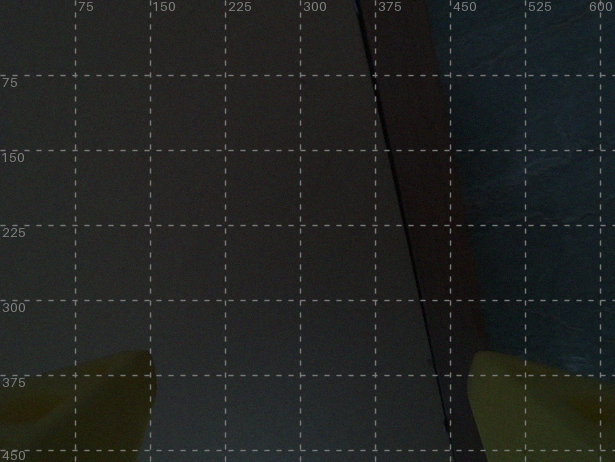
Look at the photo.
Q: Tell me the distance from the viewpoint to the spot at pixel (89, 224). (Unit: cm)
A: I'd estimate 16.2 centimeters.
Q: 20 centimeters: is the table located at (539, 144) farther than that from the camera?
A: nope
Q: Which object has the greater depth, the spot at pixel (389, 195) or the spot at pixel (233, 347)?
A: The spot at pixel (233, 347), by depth.
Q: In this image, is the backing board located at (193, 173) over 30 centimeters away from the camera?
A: nope
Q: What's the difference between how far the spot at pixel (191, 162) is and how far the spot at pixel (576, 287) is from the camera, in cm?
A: 3.2 centimeters, approximately.
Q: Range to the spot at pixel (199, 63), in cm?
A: Approximately 12.9 centimeters.
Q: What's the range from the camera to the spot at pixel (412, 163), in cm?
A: The camera is 11.2 centimeters from the spot at pixel (412, 163).
